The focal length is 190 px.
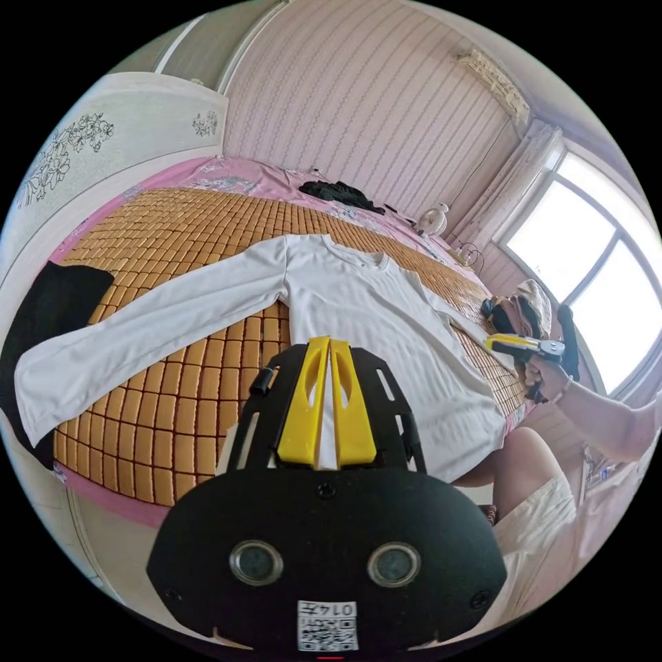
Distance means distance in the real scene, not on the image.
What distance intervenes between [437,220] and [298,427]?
193.1 centimetres

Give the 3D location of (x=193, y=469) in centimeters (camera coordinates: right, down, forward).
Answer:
(-16.9, 15.8, 16.5)

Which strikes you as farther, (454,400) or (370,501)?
(454,400)

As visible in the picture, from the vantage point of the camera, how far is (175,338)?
0.245m

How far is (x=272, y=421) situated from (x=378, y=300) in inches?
19.19

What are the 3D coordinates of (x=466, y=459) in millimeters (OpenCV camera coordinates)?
(293, 266, 316)

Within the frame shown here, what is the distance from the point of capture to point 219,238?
1.403 ft

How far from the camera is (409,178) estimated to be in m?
1.728

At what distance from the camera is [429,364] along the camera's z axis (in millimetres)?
437

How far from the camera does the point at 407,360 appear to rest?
41.4 cm

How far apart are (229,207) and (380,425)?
0.819m

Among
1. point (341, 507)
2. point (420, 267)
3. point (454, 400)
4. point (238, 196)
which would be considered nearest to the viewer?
point (341, 507)

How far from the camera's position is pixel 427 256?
1118 millimetres

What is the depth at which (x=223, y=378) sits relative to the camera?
0.248 metres

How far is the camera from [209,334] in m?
0.275

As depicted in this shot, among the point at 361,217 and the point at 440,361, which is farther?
the point at 361,217

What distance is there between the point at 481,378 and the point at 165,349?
2.577ft

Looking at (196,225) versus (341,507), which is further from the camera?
(196,225)

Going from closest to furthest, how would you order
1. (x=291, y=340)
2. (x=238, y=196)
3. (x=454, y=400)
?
(x=291, y=340) → (x=454, y=400) → (x=238, y=196)

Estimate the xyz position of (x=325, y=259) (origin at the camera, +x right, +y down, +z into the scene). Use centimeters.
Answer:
(-2.0, -22.3, 52.4)

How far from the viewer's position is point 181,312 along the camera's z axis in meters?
0.268

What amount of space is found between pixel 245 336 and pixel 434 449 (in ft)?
1.301

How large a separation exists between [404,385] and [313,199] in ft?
3.558
